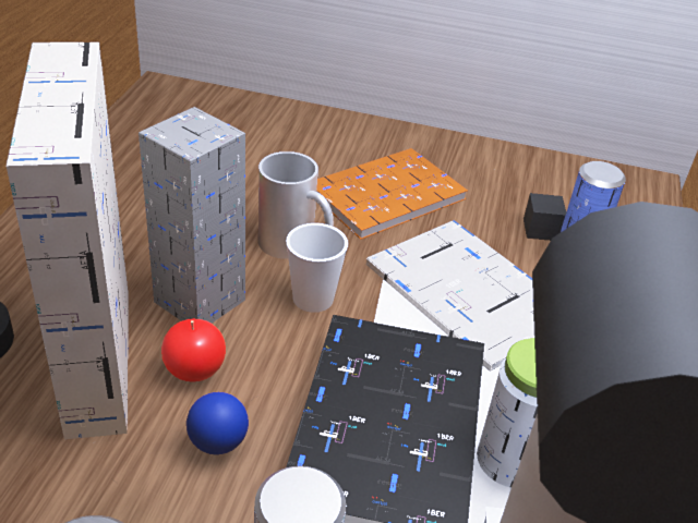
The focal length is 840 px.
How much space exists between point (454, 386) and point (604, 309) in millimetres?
549

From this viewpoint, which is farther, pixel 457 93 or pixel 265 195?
pixel 457 93

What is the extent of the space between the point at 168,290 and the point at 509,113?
1.979 feet

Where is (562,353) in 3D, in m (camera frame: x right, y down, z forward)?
(0.072, 0.031, 0.282)

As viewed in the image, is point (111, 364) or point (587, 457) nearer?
point (587, 457)

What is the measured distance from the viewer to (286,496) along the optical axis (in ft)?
1.98

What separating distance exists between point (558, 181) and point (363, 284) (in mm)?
377

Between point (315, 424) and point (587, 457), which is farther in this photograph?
point (315, 424)

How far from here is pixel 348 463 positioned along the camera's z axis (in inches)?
28.99

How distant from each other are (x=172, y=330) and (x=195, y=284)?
0.187ft

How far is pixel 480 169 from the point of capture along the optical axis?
47.07 inches

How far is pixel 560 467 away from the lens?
0.920 ft

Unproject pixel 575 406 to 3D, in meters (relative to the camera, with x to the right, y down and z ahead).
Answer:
(0.071, 0.045, 0.261)

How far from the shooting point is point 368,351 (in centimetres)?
84.5

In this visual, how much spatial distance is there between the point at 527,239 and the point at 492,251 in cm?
7.0

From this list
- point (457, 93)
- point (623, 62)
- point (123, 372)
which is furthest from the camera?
point (457, 93)

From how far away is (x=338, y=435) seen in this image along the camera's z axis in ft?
2.49

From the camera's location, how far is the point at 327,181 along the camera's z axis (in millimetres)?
1115

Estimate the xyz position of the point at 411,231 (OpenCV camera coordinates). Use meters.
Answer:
(0.080, -0.038, 1.068)

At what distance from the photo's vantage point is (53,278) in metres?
0.66

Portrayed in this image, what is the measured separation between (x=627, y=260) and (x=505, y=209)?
2.753 ft

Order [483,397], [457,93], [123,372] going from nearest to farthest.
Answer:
[123,372] < [483,397] < [457,93]

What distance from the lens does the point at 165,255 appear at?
86.5 centimetres
